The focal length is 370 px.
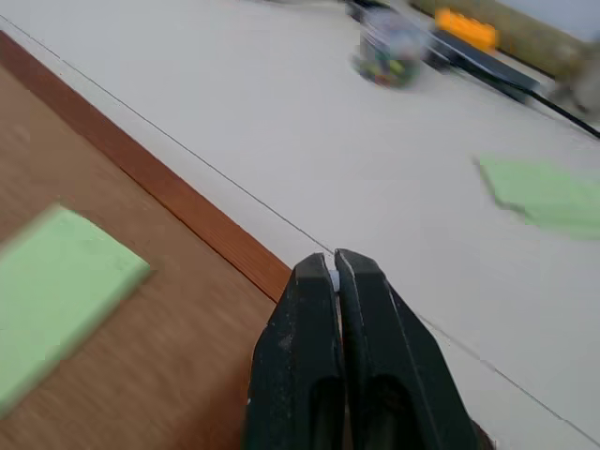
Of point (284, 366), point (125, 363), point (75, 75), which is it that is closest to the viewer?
point (284, 366)

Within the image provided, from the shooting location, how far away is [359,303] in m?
0.072

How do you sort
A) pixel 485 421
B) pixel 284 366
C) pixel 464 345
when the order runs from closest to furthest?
pixel 284 366
pixel 485 421
pixel 464 345

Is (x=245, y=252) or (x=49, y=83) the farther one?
(x=49, y=83)

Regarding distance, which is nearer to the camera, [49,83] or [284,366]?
[284,366]

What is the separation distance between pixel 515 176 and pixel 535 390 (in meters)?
0.161

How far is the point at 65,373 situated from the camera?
128mm

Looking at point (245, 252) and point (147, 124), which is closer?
point (245, 252)

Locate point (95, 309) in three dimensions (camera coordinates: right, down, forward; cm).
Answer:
(-7.8, 3.3, 14.3)

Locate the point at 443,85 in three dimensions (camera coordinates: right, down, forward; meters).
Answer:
(0.137, -0.129, 0.340)

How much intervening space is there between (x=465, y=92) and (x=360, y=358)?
0.348 metres

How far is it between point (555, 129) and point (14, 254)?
41.4cm

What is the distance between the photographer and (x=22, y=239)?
0.153 metres

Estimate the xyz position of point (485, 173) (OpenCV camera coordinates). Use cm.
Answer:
(13.8, -3.7, 26.9)

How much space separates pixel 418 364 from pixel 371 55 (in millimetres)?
299

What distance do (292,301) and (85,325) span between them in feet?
0.343

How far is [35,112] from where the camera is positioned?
7.75 inches

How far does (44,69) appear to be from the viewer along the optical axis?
215 millimetres

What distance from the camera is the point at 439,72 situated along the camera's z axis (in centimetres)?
35.4

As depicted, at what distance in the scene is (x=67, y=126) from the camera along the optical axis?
196 mm

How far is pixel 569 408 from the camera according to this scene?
0.171 meters

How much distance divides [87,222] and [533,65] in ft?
1.581

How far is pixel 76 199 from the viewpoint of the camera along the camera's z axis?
17.0cm
